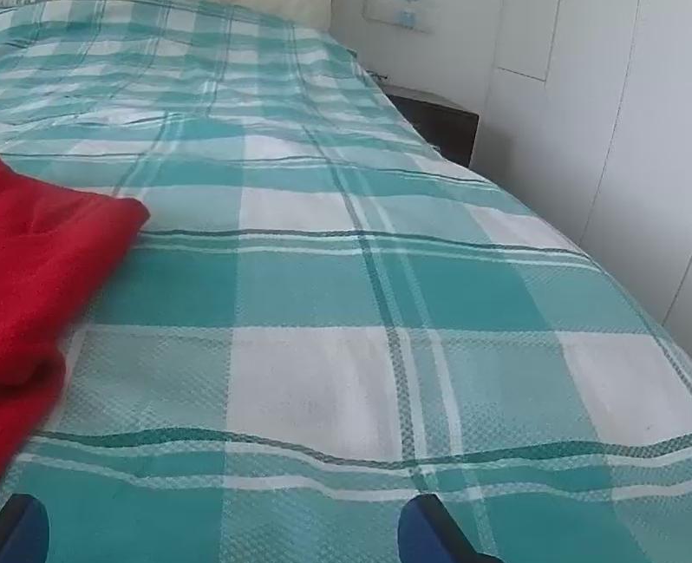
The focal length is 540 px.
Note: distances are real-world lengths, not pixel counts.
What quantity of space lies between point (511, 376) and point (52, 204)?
0.972 feet

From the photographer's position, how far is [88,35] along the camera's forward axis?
46.78 inches

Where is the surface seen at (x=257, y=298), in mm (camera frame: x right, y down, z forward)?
(-46, 9, 279)

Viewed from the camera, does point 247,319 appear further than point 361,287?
No

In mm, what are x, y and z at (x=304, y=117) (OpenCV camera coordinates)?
(-52, -242, 765)

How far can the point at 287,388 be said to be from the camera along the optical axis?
226 mm

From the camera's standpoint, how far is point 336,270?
31.0cm

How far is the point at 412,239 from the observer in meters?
0.35

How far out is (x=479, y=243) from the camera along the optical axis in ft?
1.20

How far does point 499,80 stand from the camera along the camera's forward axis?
6.041 ft

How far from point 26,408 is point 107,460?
0.142ft

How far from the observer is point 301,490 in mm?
178

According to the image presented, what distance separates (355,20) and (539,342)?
1727 millimetres

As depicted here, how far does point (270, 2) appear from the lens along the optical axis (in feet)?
4.79

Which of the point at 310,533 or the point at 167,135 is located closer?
the point at 310,533

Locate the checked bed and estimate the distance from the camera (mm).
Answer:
(387, 370), 245 mm

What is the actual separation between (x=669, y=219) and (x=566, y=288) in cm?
95.7

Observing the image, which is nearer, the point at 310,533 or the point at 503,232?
the point at 310,533
